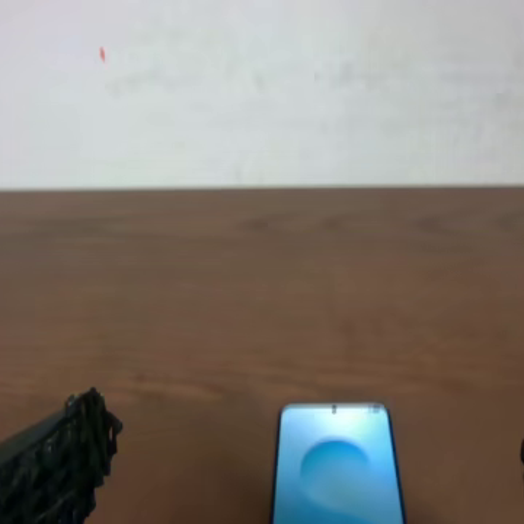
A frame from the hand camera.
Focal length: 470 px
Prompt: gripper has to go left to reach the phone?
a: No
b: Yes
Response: a: No

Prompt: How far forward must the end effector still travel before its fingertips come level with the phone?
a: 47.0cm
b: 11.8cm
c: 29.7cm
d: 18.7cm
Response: b: 11.8cm

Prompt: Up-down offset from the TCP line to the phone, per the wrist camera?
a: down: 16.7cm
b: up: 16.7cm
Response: a: down: 16.7cm

